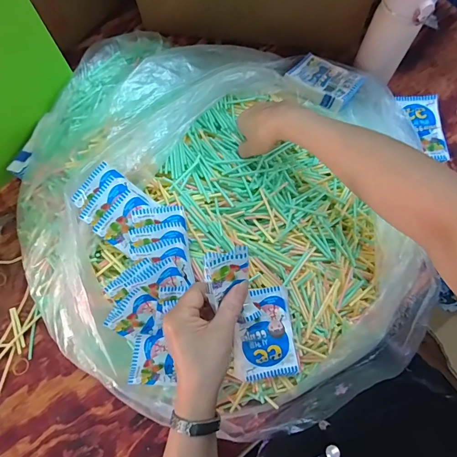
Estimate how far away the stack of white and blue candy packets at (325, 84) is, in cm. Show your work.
Opposite edges: (303, 57), (350, 99)
Real size: about 9.9 cm
Size in pixels = sqrt((350 - 303)^2 + (99 - 57)^2) = 63 px
Focal length: about 360 px
Distance = focal length * real size / size in pixels = 360 * 9.9 / 63 = 56.6 cm
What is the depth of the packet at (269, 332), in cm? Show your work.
Opposite edges: (266, 287), (266, 378)
Real size: about 11.4 cm
Size in pixels = 378 - 287 = 91 px
Distance = focal length * real size / size in pixels = 360 * 11.4 / 91 = 45.1 cm
